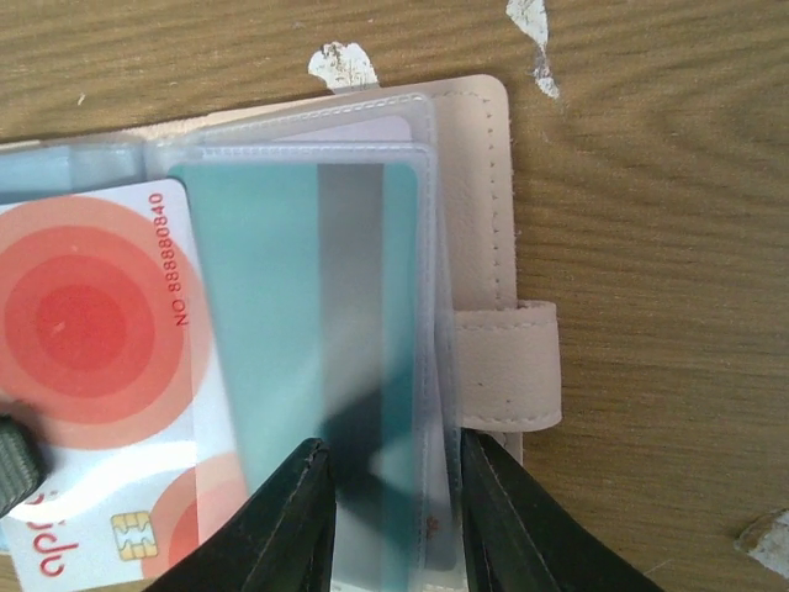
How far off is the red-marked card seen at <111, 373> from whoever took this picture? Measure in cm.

10.1 cm

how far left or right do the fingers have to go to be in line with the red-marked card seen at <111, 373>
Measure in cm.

6.0 cm left

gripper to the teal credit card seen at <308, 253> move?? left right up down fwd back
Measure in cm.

1.6 cm left, 4.1 cm up, 1.0 cm forward

